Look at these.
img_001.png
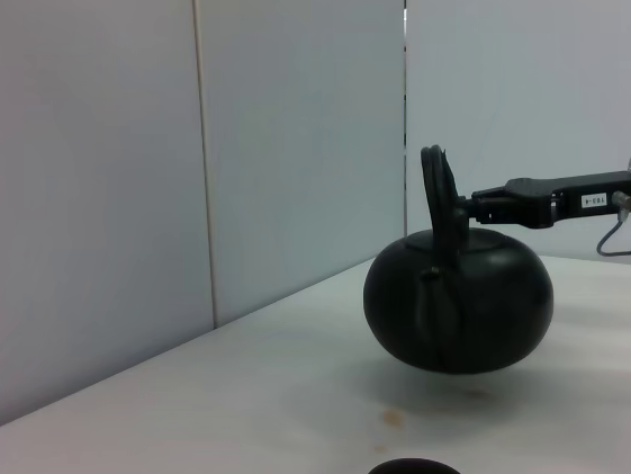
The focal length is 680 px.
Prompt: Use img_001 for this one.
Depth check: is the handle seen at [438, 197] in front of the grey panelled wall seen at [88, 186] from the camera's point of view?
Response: yep

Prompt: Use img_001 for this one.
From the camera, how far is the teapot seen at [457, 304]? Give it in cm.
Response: 43.2

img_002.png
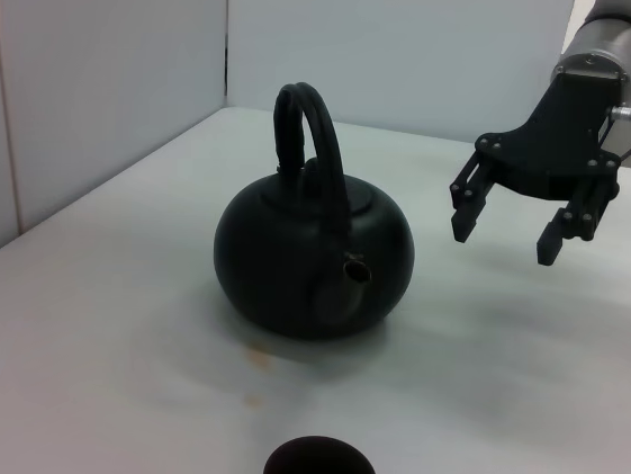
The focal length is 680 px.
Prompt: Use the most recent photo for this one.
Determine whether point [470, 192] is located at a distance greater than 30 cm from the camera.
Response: yep

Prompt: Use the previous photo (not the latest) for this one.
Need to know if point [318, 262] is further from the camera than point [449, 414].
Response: yep

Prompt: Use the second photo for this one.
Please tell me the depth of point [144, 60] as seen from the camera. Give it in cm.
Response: 67.3

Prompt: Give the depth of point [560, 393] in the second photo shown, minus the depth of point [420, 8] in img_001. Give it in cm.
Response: -49.3

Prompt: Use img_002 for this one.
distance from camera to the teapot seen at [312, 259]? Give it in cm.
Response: 39.0

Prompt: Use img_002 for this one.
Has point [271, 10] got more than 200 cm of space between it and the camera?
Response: nope

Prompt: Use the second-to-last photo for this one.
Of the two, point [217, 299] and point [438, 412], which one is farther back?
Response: point [217, 299]

